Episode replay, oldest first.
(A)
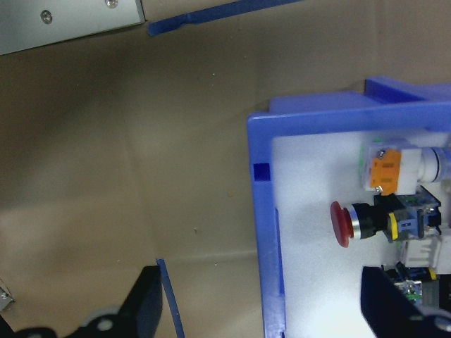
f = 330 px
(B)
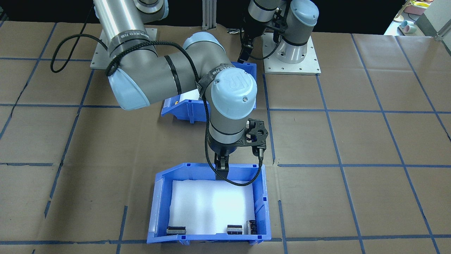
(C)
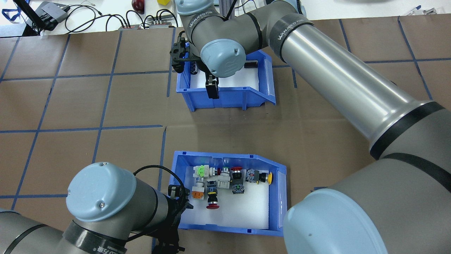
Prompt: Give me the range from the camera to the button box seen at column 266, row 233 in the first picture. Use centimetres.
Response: 18.1 cm

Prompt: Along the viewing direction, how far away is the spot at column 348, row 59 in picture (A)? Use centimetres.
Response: 27.2 cm

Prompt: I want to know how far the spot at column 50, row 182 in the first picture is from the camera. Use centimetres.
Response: 34.3 cm

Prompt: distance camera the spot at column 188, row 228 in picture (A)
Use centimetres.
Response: 34.4 cm

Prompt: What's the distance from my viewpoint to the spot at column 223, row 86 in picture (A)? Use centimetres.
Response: 29.1 cm

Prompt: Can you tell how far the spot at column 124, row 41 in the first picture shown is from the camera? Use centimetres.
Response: 28.7 cm

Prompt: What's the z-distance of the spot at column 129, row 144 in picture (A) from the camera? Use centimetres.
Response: 31.9 cm

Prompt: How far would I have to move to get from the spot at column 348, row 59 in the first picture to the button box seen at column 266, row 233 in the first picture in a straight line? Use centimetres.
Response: 17.6 cm

